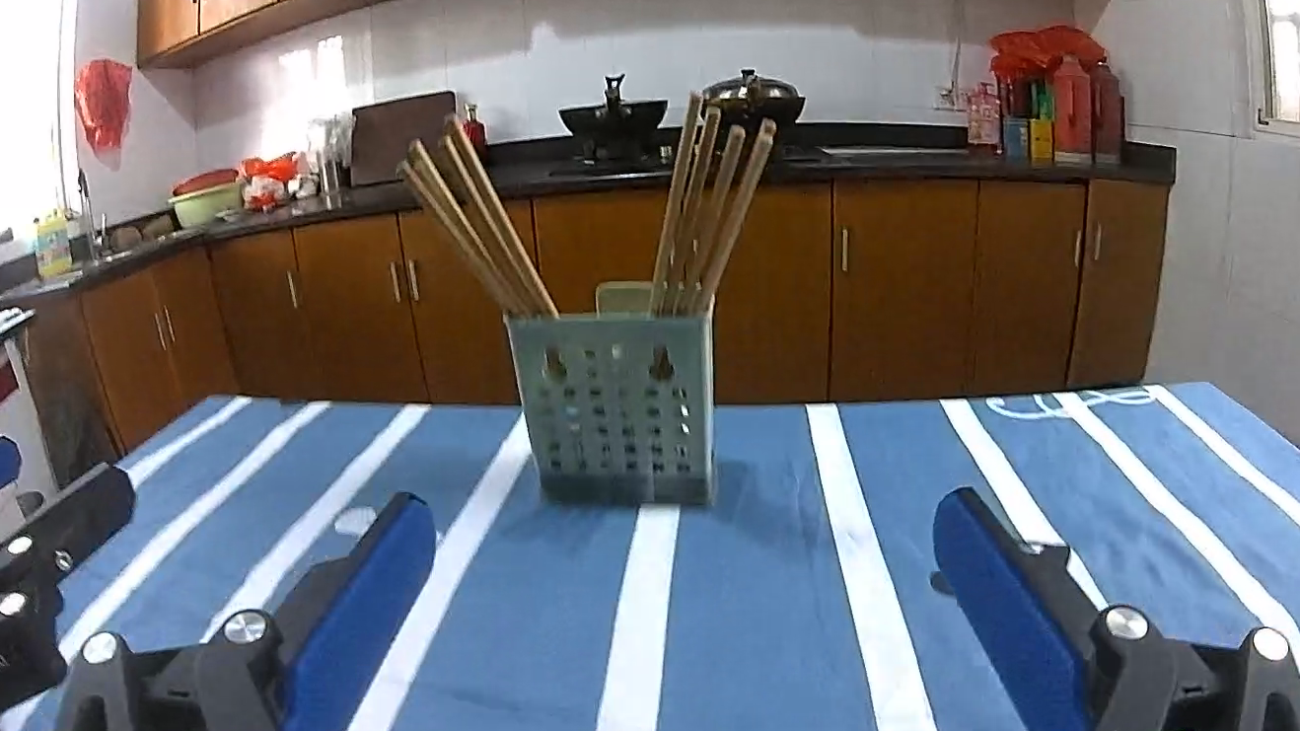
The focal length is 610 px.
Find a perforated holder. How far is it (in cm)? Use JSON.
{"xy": [614, 388], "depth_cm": 39.0}
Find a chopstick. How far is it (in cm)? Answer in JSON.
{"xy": [740, 214], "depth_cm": 32.3}
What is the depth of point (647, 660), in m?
0.283
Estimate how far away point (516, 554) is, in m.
0.368
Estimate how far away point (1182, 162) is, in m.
1.365
